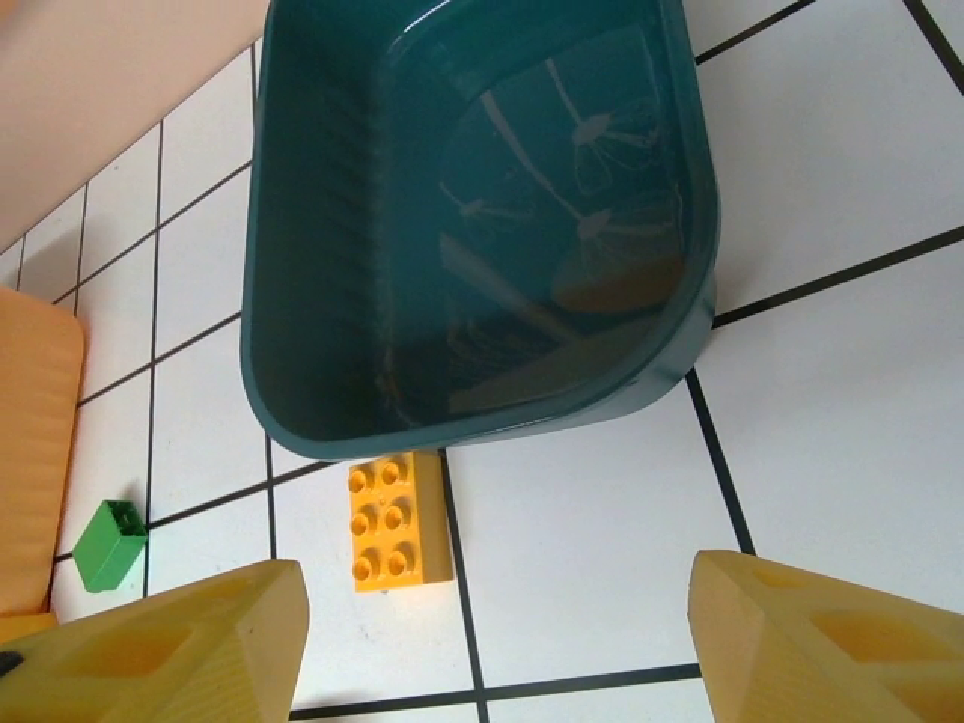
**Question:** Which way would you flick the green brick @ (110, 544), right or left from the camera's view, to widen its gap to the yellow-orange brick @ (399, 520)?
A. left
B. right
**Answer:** A

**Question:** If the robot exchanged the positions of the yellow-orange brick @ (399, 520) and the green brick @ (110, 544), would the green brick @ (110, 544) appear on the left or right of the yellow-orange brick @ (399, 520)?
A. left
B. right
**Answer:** B

